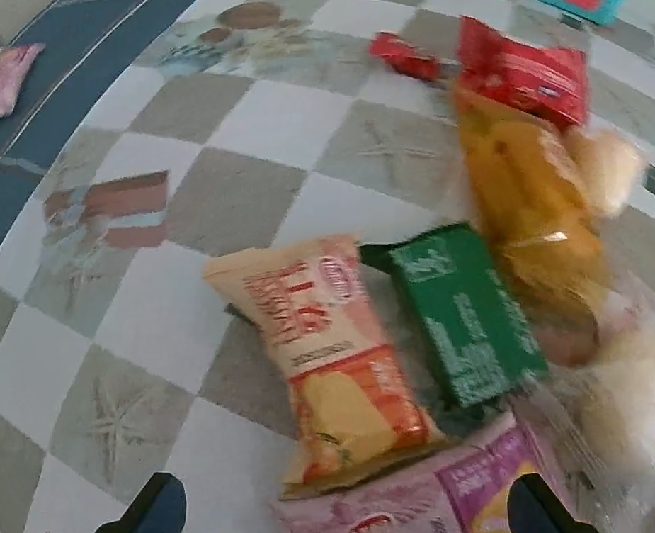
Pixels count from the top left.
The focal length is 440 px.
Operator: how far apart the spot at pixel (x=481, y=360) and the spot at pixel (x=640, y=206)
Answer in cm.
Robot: About 15.0cm, straight-line.
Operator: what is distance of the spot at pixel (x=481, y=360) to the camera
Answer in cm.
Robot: 14.6cm or so.
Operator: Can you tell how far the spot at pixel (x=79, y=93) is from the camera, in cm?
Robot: 28.1cm, roughly.
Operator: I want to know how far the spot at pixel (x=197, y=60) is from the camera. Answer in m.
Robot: Its depth is about 0.274m.
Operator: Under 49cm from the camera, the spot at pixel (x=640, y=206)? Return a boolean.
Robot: True
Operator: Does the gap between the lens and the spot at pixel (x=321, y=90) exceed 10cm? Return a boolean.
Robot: True
